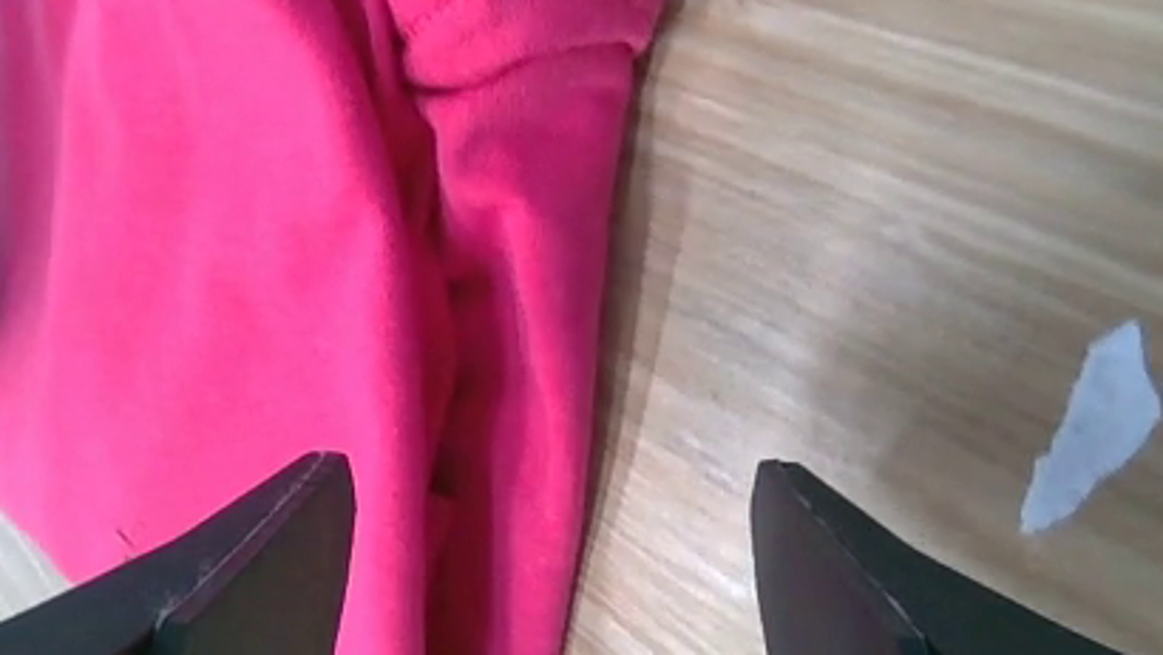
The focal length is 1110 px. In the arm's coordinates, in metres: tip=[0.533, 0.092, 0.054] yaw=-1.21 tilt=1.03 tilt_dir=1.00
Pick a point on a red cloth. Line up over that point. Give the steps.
Red cloth: at (293, 205)
Where the gripper would land: (713, 443)
Offset right in the picture ≈ -0.055 m
Offset up in the picture ≈ 0.037 m
Picture right, in the arm's axes = (cos(yaw), sin(yaw)) = (cos(-1.21), sin(-1.21)) = (0.353, -0.936)
Picture up, in the arm's axes = (-sin(yaw), cos(yaw)) = (0.936, 0.353)
Move = offset right × picture right + offset up × picture up = -0.055 × (0.353, -0.936) + 0.037 × (0.936, 0.353) = (0.015, 0.065) m
New position = tip + move = (0.533, 0.092) + (0.015, 0.065) = (0.548, 0.157) m
Length of the move = √(0.015² + 0.065²) = 0.067 m
Lined up to begin with (within 0.02 m)? 0.067 ≥ 0.02, so no
